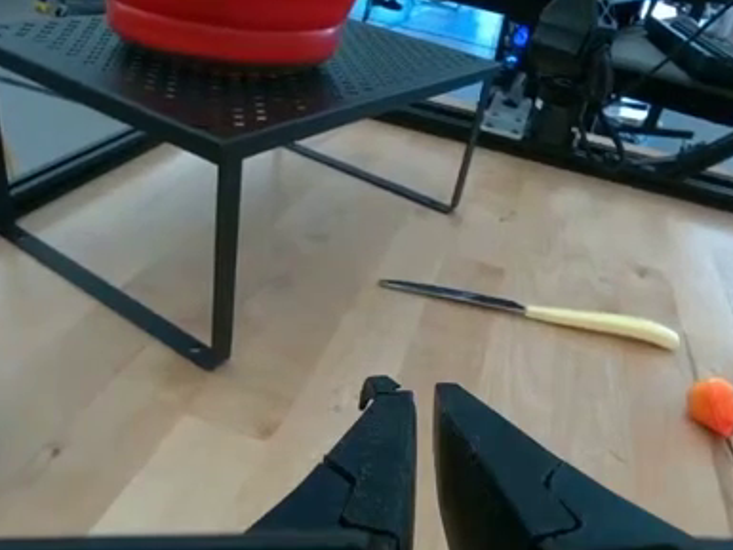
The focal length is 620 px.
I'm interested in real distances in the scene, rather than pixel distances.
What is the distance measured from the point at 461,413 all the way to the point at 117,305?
33.5 centimetres

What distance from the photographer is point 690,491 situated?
1.073 feet

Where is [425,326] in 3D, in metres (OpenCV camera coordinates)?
(0.040, 0.035, 0.420)

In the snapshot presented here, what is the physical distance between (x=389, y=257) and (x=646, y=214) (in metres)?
0.33

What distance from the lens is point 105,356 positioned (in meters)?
0.34

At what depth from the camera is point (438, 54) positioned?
0.50 m

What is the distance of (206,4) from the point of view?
318 millimetres

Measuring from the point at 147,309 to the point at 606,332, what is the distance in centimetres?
31.7

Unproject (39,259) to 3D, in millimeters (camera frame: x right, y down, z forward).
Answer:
(-219, -10, 410)

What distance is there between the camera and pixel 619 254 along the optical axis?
1.849ft

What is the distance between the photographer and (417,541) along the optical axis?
27.5 centimetres

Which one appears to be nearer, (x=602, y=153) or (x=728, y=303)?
(x=728, y=303)

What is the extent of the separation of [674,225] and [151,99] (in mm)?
546

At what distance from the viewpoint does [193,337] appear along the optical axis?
36.2 centimetres

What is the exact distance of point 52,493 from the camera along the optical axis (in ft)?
0.87

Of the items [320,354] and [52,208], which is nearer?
[320,354]

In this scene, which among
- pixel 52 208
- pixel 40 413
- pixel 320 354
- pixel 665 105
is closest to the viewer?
pixel 40 413

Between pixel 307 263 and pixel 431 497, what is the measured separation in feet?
0.71

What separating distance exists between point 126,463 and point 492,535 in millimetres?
256

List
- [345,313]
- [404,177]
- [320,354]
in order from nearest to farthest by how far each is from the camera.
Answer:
[320,354] → [345,313] → [404,177]

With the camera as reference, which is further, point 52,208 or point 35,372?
point 52,208

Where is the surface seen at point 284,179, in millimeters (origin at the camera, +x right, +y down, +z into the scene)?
(-77, -89, 585)

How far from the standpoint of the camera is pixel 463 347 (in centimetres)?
40.5
